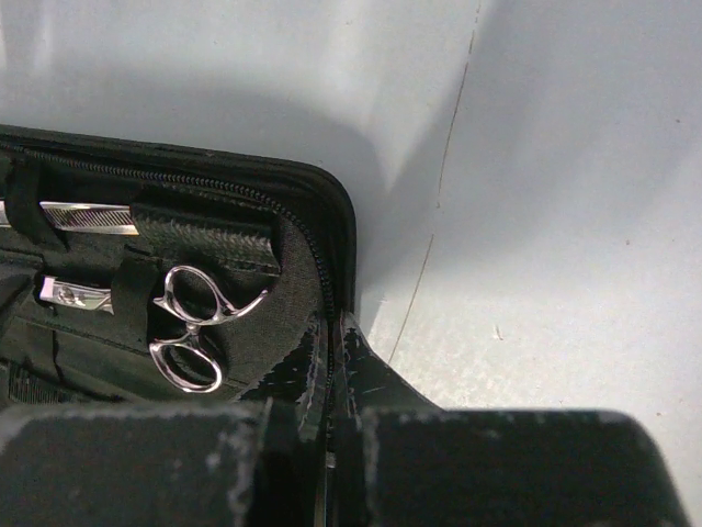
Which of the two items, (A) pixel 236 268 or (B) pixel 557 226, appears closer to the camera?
(B) pixel 557 226

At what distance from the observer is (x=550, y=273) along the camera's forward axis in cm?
13.2

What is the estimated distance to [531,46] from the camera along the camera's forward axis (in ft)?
0.372

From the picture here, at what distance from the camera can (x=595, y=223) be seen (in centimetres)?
12.3

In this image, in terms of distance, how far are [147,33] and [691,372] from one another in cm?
18.8

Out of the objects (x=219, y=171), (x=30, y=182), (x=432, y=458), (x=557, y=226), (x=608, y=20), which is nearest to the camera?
(x=432, y=458)

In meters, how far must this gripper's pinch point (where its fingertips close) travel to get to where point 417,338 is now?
0.029

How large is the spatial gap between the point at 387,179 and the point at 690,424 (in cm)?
11.0

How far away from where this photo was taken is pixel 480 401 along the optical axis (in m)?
0.155

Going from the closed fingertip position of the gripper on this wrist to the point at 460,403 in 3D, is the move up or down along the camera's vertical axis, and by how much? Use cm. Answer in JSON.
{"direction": "down", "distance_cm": 2.9}

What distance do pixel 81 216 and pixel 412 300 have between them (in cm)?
12.2

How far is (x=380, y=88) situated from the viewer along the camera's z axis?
0.423 feet

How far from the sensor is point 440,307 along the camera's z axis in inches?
5.82

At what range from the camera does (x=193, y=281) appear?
6.44 inches

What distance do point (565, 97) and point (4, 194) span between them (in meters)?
0.196

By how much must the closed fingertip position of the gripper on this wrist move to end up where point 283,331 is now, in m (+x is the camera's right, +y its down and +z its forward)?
(-0.017, 0.005, 0.013)

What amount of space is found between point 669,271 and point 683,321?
1.5cm

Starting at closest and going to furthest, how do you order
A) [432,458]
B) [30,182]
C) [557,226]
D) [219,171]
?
[432,458], [557,226], [219,171], [30,182]

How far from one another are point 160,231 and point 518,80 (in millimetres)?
116

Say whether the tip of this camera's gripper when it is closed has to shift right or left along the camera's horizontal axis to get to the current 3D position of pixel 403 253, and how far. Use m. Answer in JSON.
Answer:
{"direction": "right", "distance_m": 0.022}

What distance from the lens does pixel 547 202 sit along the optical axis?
12.5cm

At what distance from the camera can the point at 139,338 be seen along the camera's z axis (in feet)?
0.596

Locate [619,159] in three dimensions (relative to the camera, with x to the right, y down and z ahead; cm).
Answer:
(6.5, -2.5, 11.6)

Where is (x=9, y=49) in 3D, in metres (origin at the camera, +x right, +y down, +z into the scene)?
(-0.127, -0.079, 0.169)

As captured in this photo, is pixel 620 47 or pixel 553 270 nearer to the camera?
pixel 620 47

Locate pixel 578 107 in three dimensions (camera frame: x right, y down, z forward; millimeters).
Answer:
(54, -37, 115)

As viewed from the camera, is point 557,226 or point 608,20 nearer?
point 608,20
